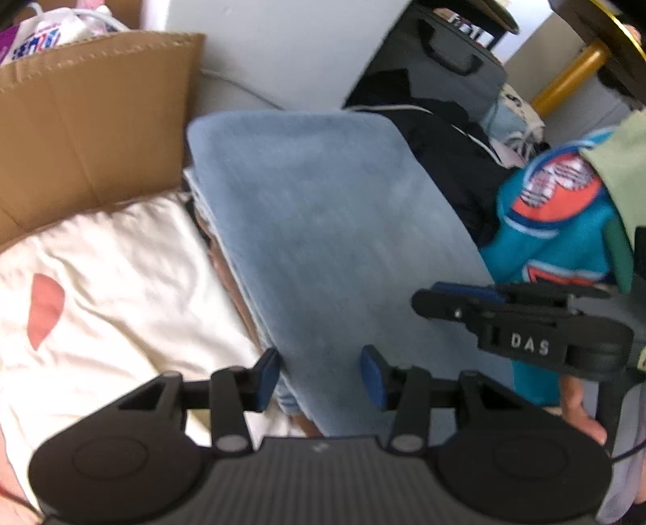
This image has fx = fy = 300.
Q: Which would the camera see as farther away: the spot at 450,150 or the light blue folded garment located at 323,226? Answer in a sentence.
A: The spot at 450,150 is the farther one.
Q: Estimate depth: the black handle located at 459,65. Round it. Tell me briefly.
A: Depth: 47 cm.
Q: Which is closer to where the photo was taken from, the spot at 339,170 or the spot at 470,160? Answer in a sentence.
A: The nearer one is the spot at 339,170.
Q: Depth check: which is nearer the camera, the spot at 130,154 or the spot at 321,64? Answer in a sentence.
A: The spot at 130,154 is nearer the lens.
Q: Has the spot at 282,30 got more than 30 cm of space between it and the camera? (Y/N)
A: N
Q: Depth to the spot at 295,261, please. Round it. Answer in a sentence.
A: I'd estimate 17 cm.
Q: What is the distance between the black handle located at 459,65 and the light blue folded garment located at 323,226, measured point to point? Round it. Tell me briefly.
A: 60 cm or so.
